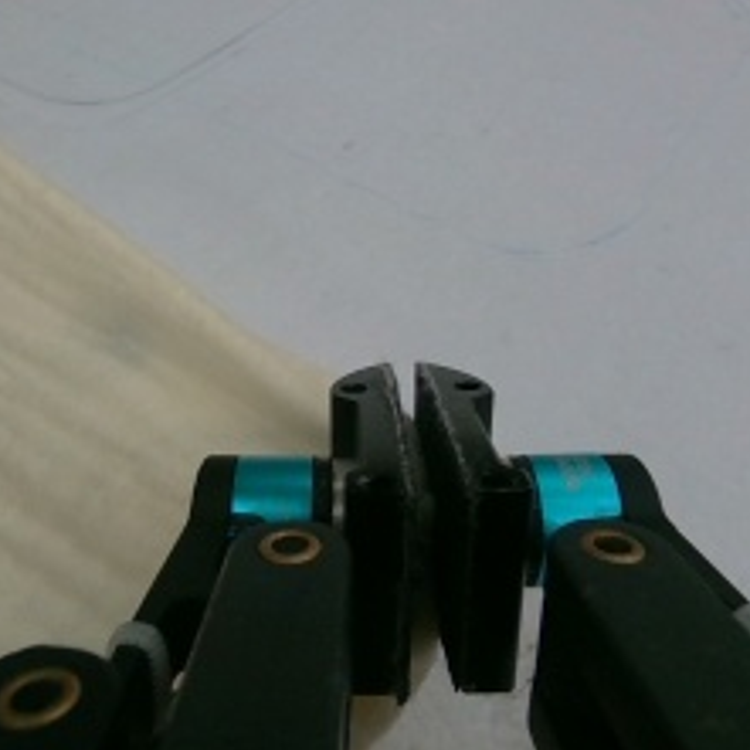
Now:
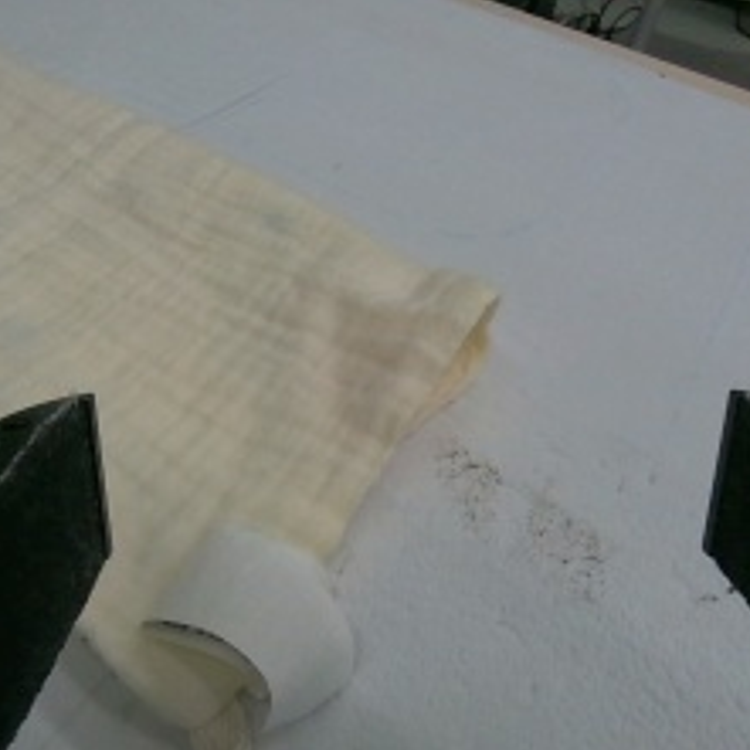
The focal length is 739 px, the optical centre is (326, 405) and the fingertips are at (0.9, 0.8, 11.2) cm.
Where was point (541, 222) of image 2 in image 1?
[639, 222]
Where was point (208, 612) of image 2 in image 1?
out of view
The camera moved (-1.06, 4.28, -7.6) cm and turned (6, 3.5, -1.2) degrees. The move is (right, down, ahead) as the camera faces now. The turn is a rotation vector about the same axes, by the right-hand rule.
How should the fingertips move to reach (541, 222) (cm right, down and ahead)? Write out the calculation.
Same point in image 1: (639, 222)
Lens distortion: small
Corrected for the turn = (639, 222) rotated by (-6, -3.5, 1.2) degrees = (584, 311)
Parallax in y = 311 - 222 = 89 px
Pixels from centre = 311 - 405 = -94 px
Depth = (focal length · move down - pixels from centre · move ahead) / parallax = (739 · 4.28 - (-94) · (-7.6)) / 89 = (3162.92 - 714.4) / 89 = 2448.52 / 89 = 27.5 cm
Right of the camera = (x - centre x) · depth / focal length = (541 - 326) · 27.5 / 739 = 8.0 cm
Down from the camera = (y - centre y) · depth / focal length = (222 - 405) · 27.5 / 739 = -6.8 cm
From the fingertips = (right, down, depth) - fingertips = (8.0, -6.8, 27.5) - (0.9, 0.8, 11.2) = (7.1, -7.6, 16.3) cm
If I closed now, would that point be between the fingertips? no
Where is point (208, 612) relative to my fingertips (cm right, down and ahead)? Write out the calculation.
Same point in image 1: out of view, so can't triangulate
Estimated depth ≈ 14.1 cm
Right of the camera = (x - centre x) · depth / focal length = (208 - 326) · 14.1 / 739 = -2.3 cm
Down from the camera = (y - centre y) · depth / focal length = (612 - 405) · 14.1 / 739 = 3.9 cm
From the fingertips = (right, down, depth) - fingertips = (-2.3, 3.9, 14.1) - (0.9, 0.8, 11.2) = (-3.2, 3.1, 2.9) cm
If I closed now, would that point be between the fingertips? no
